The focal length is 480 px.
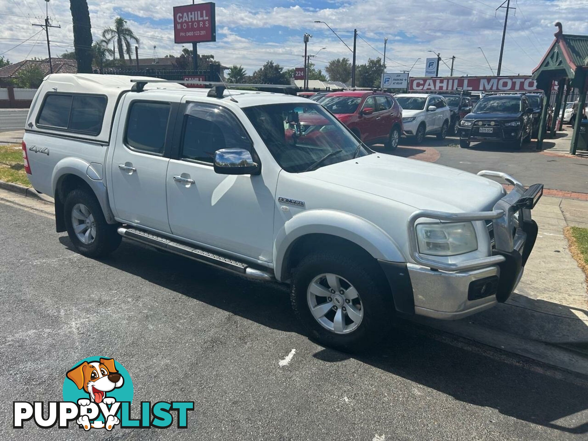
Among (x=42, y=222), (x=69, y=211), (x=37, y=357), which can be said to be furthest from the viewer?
(x=42, y=222)

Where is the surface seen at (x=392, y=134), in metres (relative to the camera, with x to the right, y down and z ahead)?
(3.01, -2.65, 14.66)

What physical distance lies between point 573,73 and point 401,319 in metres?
13.4

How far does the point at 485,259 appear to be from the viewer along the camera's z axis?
10.5 feet

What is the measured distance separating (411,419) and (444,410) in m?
0.26

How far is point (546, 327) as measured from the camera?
4.16 metres

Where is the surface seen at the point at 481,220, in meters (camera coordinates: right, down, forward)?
(1.29, 0.00, 3.29)

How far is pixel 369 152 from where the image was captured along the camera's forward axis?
16.0 ft

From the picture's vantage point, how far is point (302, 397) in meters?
3.20

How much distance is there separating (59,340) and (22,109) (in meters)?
46.3

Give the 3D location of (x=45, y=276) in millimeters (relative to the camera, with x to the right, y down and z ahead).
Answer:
(-2678, 600, 5145)

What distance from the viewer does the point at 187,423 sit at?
9.66 ft

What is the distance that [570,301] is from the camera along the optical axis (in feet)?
15.1

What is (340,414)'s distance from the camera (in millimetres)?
3033

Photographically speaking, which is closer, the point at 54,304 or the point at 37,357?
the point at 37,357

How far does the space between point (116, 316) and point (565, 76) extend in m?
19.5

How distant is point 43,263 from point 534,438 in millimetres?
5140

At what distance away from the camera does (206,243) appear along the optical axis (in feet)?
14.5

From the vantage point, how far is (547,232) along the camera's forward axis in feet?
22.2

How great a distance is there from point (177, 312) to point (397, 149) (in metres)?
12.7

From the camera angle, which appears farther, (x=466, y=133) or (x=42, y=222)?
(x=466, y=133)

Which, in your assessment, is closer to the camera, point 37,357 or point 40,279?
point 37,357

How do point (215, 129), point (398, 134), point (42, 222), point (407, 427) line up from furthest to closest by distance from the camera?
point (398, 134), point (42, 222), point (215, 129), point (407, 427)
